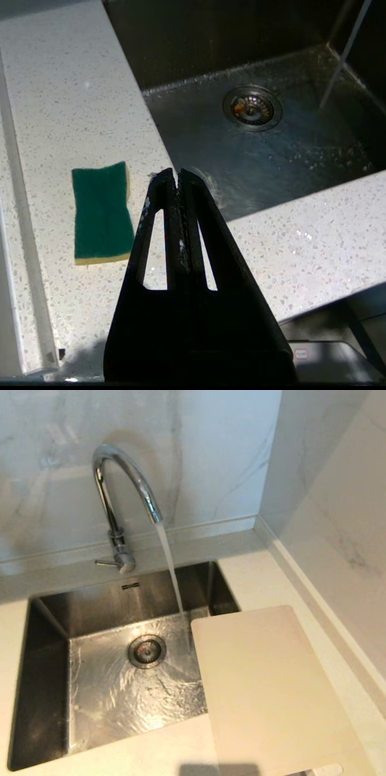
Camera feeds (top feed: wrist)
how wide would u say the green-and-yellow sponge near (101, 211) is
(A) 26 millimetres (B) 12 millimetres (C) 53 millimetres
(C)
Estimate the camera's range to the green-and-yellow sponge near (101, 211).
(A) 201 millimetres (B) 338 millimetres
(B)
